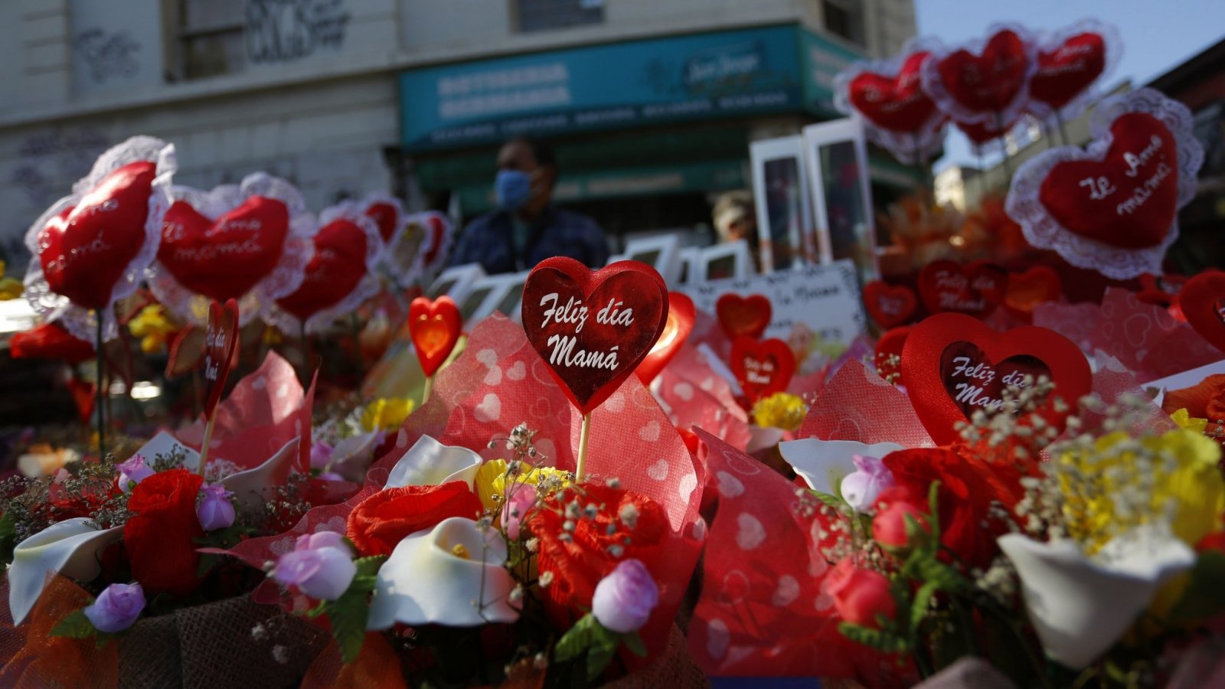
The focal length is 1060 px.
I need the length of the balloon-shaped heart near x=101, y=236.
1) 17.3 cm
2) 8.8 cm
1
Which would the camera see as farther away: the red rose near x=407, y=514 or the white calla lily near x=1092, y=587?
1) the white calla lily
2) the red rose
2
